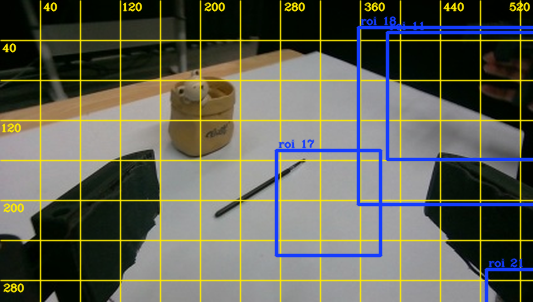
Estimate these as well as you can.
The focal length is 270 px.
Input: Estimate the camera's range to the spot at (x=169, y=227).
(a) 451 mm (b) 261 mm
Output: b
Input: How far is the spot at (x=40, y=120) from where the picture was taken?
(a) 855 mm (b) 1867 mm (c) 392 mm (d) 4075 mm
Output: c
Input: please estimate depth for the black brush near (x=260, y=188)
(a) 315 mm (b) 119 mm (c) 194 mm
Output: a
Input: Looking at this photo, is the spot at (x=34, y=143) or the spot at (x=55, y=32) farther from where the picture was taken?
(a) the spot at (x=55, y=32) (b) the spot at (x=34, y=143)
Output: a
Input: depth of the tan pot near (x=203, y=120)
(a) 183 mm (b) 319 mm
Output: b
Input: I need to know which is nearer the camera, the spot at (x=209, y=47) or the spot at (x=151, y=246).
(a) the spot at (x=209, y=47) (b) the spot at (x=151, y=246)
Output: b
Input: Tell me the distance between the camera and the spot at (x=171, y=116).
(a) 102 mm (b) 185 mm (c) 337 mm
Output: c
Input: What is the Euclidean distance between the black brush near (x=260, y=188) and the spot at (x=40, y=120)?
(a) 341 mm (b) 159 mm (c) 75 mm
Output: a
